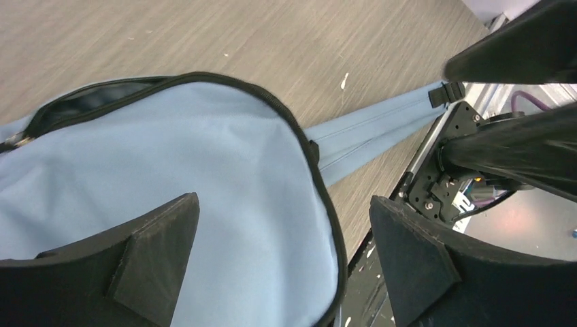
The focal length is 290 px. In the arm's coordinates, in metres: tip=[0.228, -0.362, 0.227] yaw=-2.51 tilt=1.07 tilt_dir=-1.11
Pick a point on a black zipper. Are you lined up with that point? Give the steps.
Black zipper: pixel (35, 131)
Where the gripper would land if lowered vertically: (244, 206)
Error right in the image ≈ -0.178 m
Error up in the image ≈ 0.065 m
Image right, in the arm's axes = (cos(yaw), sin(yaw)) = (cos(-2.51), sin(-2.51)) = (-0.807, -0.590)
Image up, in the arm's axes = (-sin(yaw), cos(yaw)) = (0.590, -0.807)
Move = error right × image right + error up × image up = -0.178 × (-0.807, -0.590) + 0.065 × (0.590, -0.807) = (0.182, 0.053) m
Goal = tip + move = (0.228, -0.362) + (0.182, 0.053) = (0.410, -0.309) m
Distance to move = √(0.182² + 0.053²) = 0.190 m
Lined up (within 0.02 m)? 0.190 ≥ 0.02, so no
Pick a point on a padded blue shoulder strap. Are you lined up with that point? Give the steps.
Padded blue shoulder strap: pixel (355, 136)
Where the gripper would land if lowered vertically: (244, 206)
Error right in the image ≈ 0.161 m
Error up in the image ≈ 0.097 m
Image right, in the arm's axes = (cos(yaw), sin(yaw)) = (cos(-2.51), sin(-2.51)) = (-0.807, -0.590)
Image up, in the arm's axes = (-sin(yaw), cos(yaw)) = (0.590, -0.807)
Move = error right × image right + error up × image up = 0.161 × (-0.807, -0.590) + 0.097 × (0.590, -0.807) = (-0.073, -0.173) m
Goal = tip + move = (0.228, -0.362) + (-0.073, -0.173) = (0.155, -0.535) m
Distance to move = √((-0.073)² + (-0.173)²) = 0.188 m
Lined up (within 0.02 m)? 0.188 ≥ 0.02, so no
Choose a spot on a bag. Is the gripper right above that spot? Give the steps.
Bag: pixel (141, 141)
Where the gripper would land if lowered vertically: (244, 206)
Error right in the image ≈ -0.088 m
Error up in the image ≈ 0.054 m
Image right, in the arm's axes = (cos(yaw), sin(yaw)) = (cos(-2.51), sin(-2.51)) = (-0.807, -0.590)
Image up, in the arm's axes = (-sin(yaw), cos(yaw)) = (0.590, -0.807)
Move = error right × image right + error up × image up = -0.088 × (-0.807, -0.590) + 0.054 × (0.590, -0.807) = (0.103, 0.008) m
Goal = tip + move = (0.228, -0.362) + (0.103, 0.008) = (0.331, -0.354) m
Distance to move = √(0.103² + 0.008²) = 0.103 m
Lined up (within 0.02 m)? 0.103 ≥ 0.02, so no
